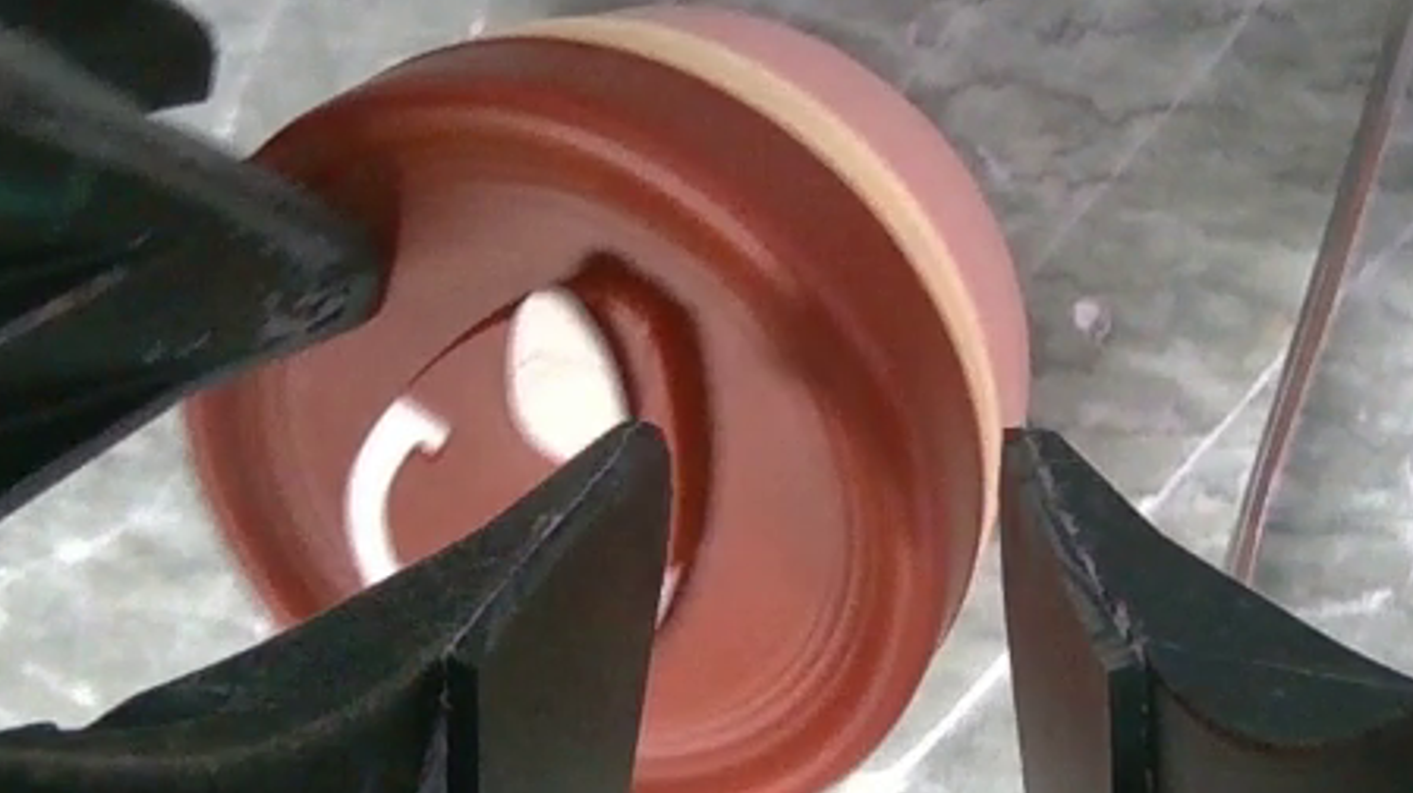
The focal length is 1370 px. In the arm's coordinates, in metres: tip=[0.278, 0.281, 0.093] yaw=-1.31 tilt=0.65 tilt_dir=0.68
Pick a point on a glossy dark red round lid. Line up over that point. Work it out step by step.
Glossy dark red round lid: pixel (473, 165)
Spot straight below the gripper: (875, 409)
Offset right in the image ~ -0.050 m
Offset up in the image ~ 0.028 m
Image right, in the arm's axes = (cos(yaw), sin(yaw)) = (cos(-1.31), sin(-1.31)) = (0.258, -0.966)
Image up, in the arm's axes = (-sin(yaw), cos(yaw)) = (0.966, 0.258)
Move = offset right * image right + offset up * image up = -0.050 * (0.258, -0.966) + 0.028 * (0.966, 0.258) = (0.014, 0.056) m
Target = tip + move = (0.278, 0.281) + (0.014, 0.056) = (0.292, 0.337) m
Distance to move = sqrt(0.014**2 + 0.056**2) = 0.058 m
Lined up already (within 0.02 m)? 0.058 >= 0.02, so no
